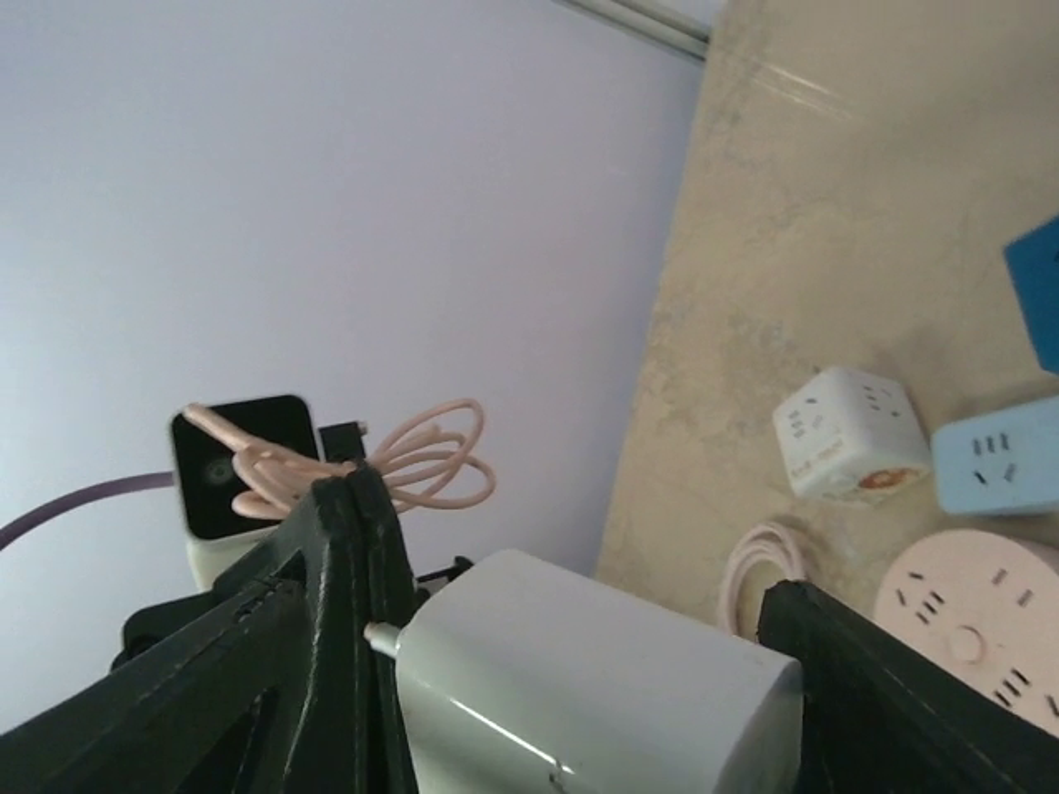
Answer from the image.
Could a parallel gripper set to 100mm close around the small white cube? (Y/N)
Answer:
Y
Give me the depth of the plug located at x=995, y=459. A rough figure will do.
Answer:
It's 287mm away.
